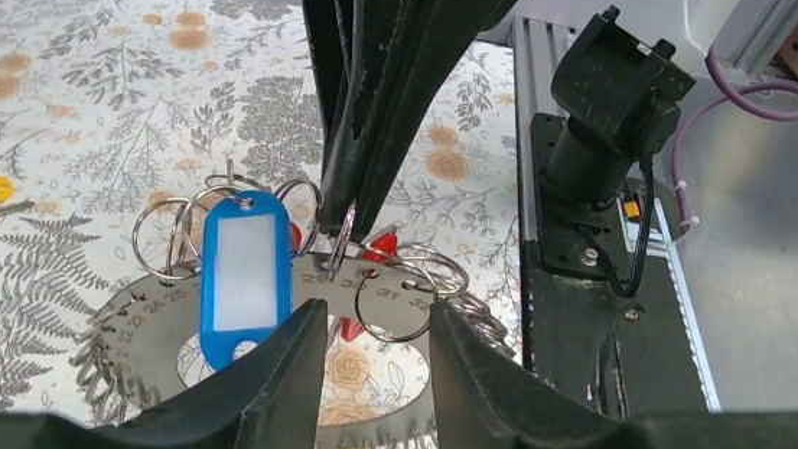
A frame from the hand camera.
In a left-right mirrored copy of the photo, which side of the red-tagged key at (x=387, y=243) is the blue-tagged key at (x=248, y=236) on, right or left?
Answer:
right
If you sort the blue-tagged key at (x=248, y=236) and the red-tagged key at (x=387, y=243) by x ascending, which is at index 0, the blue-tagged key at (x=248, y=236) or the red-tagged key at (x=387, y=243)?
Answer:
the blue-tagged key
